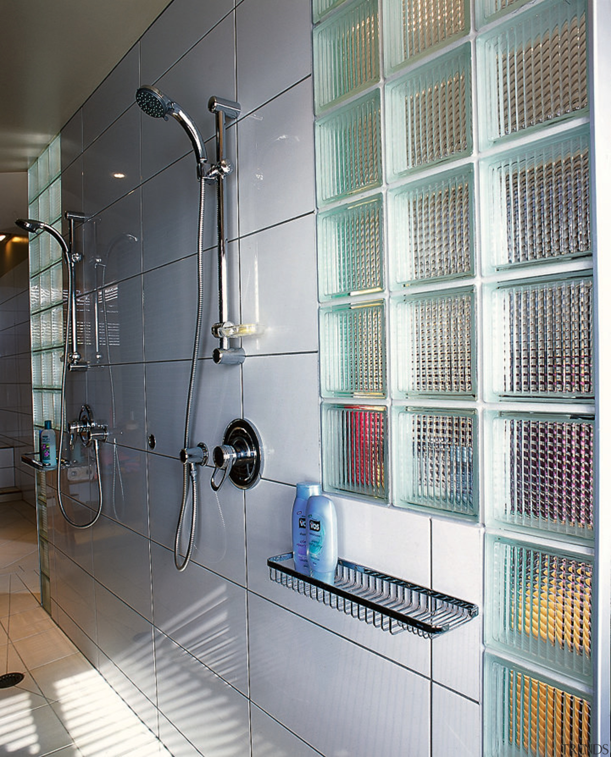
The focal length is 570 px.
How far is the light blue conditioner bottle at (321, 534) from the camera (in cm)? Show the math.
Opposite edges: (320, 494), (322, 581)
Real span ≈ 17.8 cm
Apparent span = sqrt((322 - 320)^2 + (581 - 494)^2) = 87 px
Depth = focal length * real span / apparent span = 570 * 17.8 / 87 = 116.6 cm
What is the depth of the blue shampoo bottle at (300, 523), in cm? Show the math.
Opposite edges: (309, 482), (297, 571)
Real span ≈ 19.4 cm
Apparent span = sqrt((309 - 297)^2 + (571 - 482)^2) = 90 px
Depth = focal length * real span / apparent span = 570 * 19.4 / 90 = 122.9 cm
